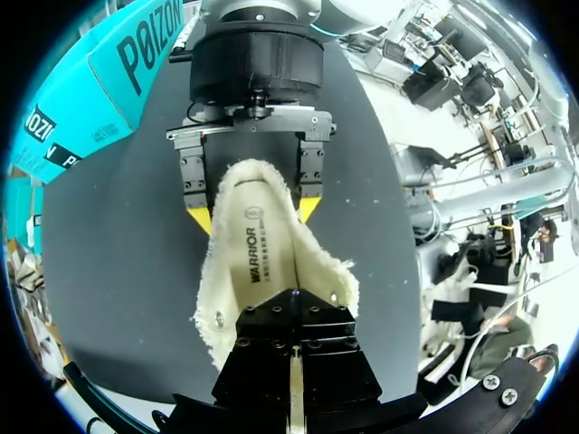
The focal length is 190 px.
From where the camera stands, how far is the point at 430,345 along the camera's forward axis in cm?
114.4

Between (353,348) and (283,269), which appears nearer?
(353,348)

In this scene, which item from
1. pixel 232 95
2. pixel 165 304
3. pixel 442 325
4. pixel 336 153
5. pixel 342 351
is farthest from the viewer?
pixel 442 325

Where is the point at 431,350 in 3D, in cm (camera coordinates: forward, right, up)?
(114.1, 129.4, -120.8)

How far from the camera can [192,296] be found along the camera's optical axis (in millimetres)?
171

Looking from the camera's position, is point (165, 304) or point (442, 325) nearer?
point (165, 304)

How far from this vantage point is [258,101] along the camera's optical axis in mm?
90

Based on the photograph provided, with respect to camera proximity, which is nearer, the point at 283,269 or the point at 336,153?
the point at 283,269

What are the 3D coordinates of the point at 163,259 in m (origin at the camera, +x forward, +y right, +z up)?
(0.167, -0.141, -0.040)

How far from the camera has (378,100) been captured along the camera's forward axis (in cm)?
135.9

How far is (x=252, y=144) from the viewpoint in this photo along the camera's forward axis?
0.21 m

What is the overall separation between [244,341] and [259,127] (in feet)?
0.43

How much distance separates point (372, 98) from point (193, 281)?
1.83m

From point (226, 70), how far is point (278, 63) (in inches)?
1.08

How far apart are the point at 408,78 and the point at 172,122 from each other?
2212mm

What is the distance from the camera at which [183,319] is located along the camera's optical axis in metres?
0.16

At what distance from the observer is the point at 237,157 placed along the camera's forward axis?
0.20 meters

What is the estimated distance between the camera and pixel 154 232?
0.549 feet

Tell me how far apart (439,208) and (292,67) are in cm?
103.3

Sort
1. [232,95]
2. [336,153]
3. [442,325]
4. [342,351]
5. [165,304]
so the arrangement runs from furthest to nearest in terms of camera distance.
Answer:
[442,325] → [336,153] → [165,304] → [232,95] → [342,351]

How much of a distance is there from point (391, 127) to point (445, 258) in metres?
1.14

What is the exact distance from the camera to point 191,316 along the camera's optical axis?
167mm

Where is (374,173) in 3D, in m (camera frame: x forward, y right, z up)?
(0.254, 0.116, 0.071)
